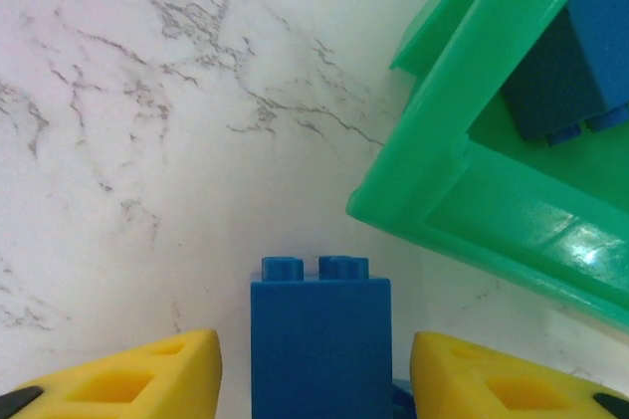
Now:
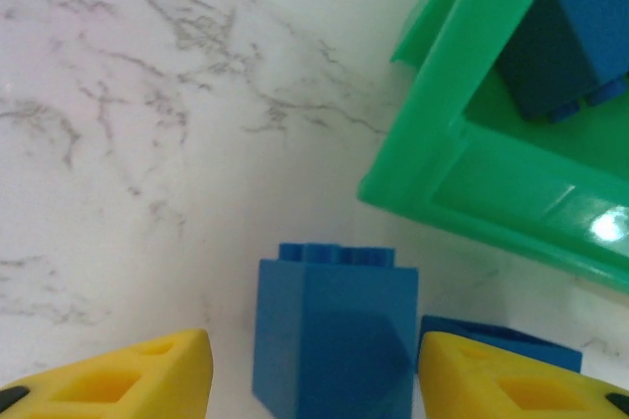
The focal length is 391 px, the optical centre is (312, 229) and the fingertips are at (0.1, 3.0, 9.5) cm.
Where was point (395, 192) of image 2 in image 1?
[389, 209]
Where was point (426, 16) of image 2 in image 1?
[430, 23]
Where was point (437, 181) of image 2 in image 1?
[433, 202]
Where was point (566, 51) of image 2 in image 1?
[575, 73]
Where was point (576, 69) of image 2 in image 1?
[583, 92]
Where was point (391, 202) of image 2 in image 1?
[383, 219]
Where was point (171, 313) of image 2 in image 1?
[138, 321]
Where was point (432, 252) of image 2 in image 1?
[422, 272]
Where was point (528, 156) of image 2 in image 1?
[529, 181]
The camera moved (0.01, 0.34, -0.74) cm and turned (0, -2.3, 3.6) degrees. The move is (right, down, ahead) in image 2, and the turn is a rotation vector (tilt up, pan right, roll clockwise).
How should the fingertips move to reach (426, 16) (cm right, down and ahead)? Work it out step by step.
In image 1: (430, 23)
Lens distortion: small
Corrected for the turn = (430, 23) rotated by (0, 2.3, -3.6) degrees = (434, 13)
Disparity in x = 434 - 426 = 8 px, too small to triangulate
Depth by eye ~ 10.2 cm
Right of the camera = (x - centre x) * depth / focal length = (426 - 312) * 10.2 / 391 = 3.0 cm
Down from the camera = (y - centre y) * depth / focal length = (16 - 229) * 10.2 / 391 = -5.6 cm
From the fingertips = (right, down, depth) - fingertips = (3.0, -5.6, 10.2) - (0.1, 3.0, 9.5) = (2.9, -8.6, 0.7) cm
Is that point where the fingertips would close? no
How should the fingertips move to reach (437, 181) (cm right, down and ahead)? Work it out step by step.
In image 1: (433, 202)
Lens distortion: small
Corrected for the turn = (433, 202) rotated by (0, 2.3, -3.6) degrees = (448, 193)
Disparity in y = 193 - 181 = 12 px
Pixels from centre = 193 - 229 = -36 px
Depth = (focal length * move down - pixels from centre * move ahead) / disparity = (391 * 0.34 - (-36) * (-0.74)) / 12 = (132.94 - 26.64) / 12 = 106.3 / 12 = 8.9 cm
Right of the camera = (x - centre x) * depth / focal length = (437 - 312) * 8.9 / 391 = 2.8 cm
Down from the camera = (y - centre y) * depth / focal length = (181 - 229) * 8.9 / 391 = -1.1 cm
From the fingertips = (right, down, depth) - fingertips = (2.8, -1.1, 8.9) - (0.1, 3.0, 9.5) = (2.7, -4.1, -0.6) cm
Is that point where the fingertips would close? no
